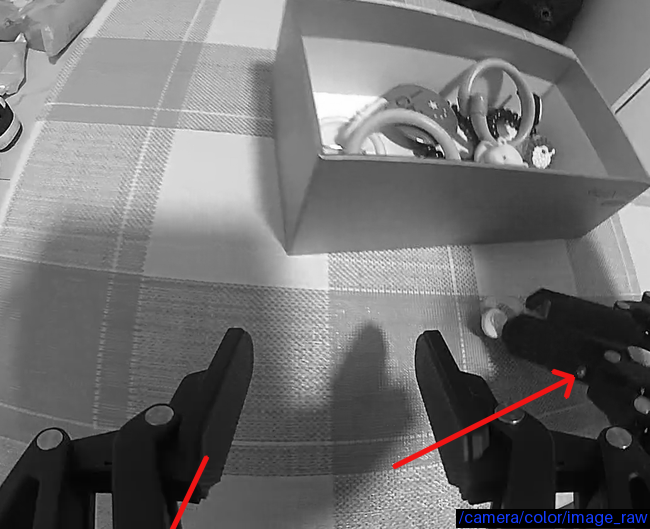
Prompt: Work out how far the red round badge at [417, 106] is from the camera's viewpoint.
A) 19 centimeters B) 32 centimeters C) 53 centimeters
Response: A

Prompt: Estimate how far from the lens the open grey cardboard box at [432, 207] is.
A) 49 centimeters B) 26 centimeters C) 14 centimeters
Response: C

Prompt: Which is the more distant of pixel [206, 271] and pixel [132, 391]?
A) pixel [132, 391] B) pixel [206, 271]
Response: B

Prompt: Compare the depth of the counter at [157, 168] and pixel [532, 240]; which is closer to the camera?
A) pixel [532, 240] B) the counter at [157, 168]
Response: B

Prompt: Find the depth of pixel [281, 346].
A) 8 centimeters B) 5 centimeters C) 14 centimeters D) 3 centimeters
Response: C

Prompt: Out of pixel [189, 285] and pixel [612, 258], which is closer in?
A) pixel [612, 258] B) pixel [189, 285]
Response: B

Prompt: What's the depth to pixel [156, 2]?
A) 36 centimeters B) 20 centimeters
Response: B

